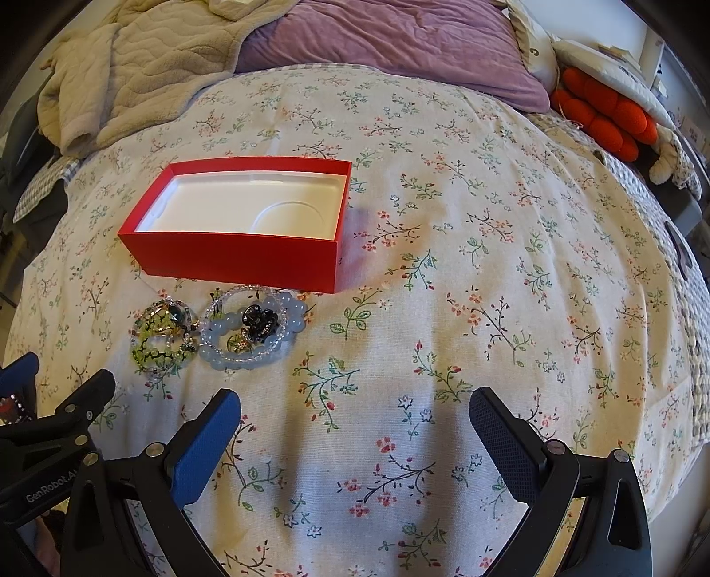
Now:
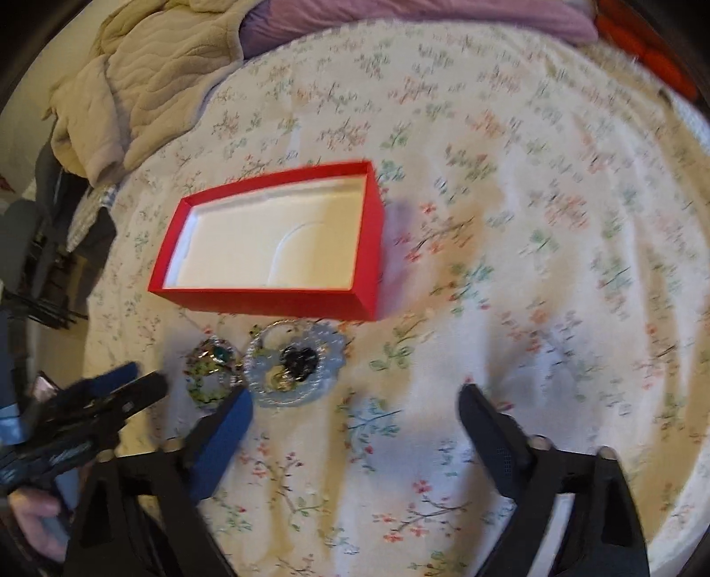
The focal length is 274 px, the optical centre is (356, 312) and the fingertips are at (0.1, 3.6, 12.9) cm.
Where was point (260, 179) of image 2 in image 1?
[251, 160]
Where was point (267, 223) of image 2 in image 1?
[249, 197]
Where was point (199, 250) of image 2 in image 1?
[175, 211]
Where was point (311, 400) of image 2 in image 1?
[268, 362]
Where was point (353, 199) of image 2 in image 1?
[331, 190]
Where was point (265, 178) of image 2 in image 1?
[256, 160]
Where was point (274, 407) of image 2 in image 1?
[228, 370]
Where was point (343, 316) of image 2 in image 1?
[304, 288]
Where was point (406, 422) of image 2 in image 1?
[365, 381]
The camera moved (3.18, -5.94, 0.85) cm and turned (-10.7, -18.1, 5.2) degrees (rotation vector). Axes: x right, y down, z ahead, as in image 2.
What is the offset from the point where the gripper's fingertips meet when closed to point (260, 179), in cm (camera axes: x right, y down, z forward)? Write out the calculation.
In image 1: (251, 160)
Lens distortion: too large to triangulate
Depth ≈ 17.9 cm
Right of the camera ≈ -7.2 cm
Down from the camera ≈ -9.9 cm
From the fingertips = (right, down, depth) − fingertips = (-7.2, -9.9, 17.9) − (0.1, 3.6, 12.9) = (-7.3, -13.5, 5.0) cm
Between the fingers? no
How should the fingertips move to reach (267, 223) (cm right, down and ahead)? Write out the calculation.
In image 1: (249, 197)
Lens distortion: too large to triangulate
Depth ≈ 18.6 cm
Right of the camera ≈ -6.5 cm
Down from the camera ≈ -6.5 cm
From the fingertips = (right, down, depth) − fingertips = (-6.5, -6.5, 18.6) − (0.1, 3.6, 12.9) = (-6.6, -10.1, 5.7) cm
Between the fingers? no
